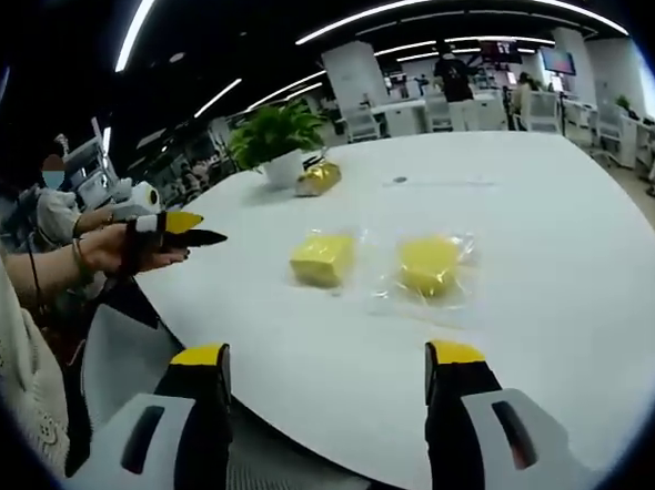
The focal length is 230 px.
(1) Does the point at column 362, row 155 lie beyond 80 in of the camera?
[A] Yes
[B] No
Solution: [B] No
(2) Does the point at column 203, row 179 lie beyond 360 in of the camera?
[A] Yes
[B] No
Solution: [B] No
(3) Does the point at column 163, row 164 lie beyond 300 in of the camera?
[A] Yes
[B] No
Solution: [B] No
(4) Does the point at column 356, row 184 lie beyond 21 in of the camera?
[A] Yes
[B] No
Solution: [A] Yes
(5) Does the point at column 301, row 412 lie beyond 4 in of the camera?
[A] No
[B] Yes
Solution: [B] Yes
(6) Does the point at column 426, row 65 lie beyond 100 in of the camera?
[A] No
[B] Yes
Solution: [B] Yes
